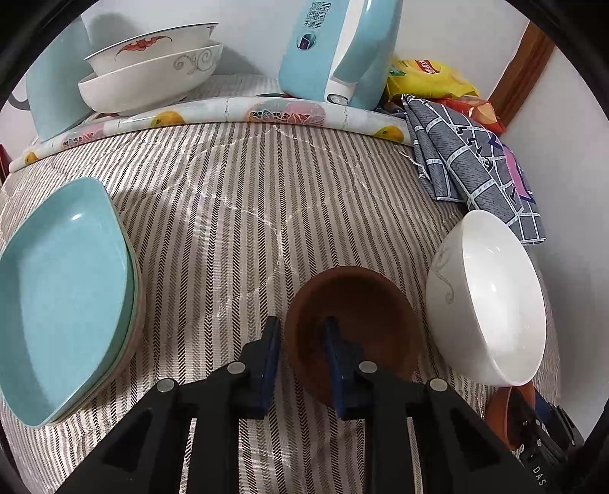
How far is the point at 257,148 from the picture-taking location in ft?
0.63

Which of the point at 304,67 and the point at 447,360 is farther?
the point at 304,67

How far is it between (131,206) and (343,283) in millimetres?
162

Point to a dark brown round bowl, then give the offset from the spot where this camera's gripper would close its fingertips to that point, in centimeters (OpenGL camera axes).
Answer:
(365, 304), offset (3.5, 1.3, 0.8)

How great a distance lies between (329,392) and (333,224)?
0.12m

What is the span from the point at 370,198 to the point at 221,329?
0.16 m

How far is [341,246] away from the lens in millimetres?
160

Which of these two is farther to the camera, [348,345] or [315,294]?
[315,294]

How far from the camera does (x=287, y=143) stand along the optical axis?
0.20m

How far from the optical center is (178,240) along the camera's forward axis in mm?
138

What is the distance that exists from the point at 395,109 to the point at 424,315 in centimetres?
27.6

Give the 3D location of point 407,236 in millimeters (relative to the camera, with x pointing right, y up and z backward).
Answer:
(88, 23, -179)

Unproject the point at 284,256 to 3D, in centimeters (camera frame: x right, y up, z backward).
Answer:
(-1.1, 0.5, -14.9)

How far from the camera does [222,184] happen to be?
16.4 centimetres

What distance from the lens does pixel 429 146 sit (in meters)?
0.20

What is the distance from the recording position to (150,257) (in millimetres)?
128

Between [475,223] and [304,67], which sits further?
[304,67]

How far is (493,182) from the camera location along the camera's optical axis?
0.16 metres
